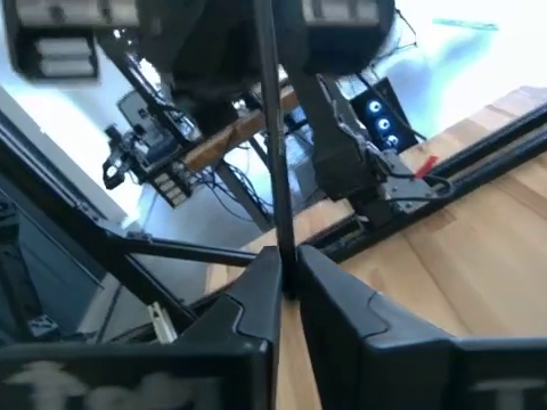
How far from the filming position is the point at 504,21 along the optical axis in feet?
9.184

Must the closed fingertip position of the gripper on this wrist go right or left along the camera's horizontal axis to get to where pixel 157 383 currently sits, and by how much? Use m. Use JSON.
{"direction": "left", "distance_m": 0.017}

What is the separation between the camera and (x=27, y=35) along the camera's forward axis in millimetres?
147

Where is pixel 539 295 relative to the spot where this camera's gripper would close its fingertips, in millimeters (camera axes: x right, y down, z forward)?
(260, 73, 269)

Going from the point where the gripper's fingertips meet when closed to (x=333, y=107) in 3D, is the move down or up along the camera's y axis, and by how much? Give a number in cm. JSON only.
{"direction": "up", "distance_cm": 14.7}

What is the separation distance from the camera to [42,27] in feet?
0.486

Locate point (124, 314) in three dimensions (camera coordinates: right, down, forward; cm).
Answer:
(-111.5, 82.4, 272.8)

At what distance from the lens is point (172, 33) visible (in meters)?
0.156

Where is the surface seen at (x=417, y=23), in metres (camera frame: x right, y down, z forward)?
(1.437, -1.815, 3.712)

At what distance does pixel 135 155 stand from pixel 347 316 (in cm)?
176.1

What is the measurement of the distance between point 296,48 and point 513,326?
358 mm

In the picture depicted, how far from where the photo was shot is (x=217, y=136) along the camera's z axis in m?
1.622

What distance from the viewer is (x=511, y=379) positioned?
36 millimetres

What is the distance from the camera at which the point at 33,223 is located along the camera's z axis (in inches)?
111.94

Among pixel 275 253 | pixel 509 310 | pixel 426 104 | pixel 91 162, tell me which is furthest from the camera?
pixel 91 162

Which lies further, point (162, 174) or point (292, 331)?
point (162, 174)

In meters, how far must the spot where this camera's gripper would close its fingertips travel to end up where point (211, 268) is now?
0.689

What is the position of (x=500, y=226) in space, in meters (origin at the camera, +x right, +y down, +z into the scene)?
(0.281, 0.026, 0.467)

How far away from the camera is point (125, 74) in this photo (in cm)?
153.6

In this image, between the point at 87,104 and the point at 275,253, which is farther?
the point at 87,104

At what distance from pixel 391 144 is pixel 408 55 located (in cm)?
169.3

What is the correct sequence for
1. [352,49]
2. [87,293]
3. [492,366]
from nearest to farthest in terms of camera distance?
[492,366], [352,49], [87,293]

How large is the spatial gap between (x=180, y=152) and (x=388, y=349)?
68.11 inches

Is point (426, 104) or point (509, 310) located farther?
point (426, 104)

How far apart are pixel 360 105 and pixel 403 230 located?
1.610 metres

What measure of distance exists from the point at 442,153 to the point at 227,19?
55.6 cm

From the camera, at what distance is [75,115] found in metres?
3.771
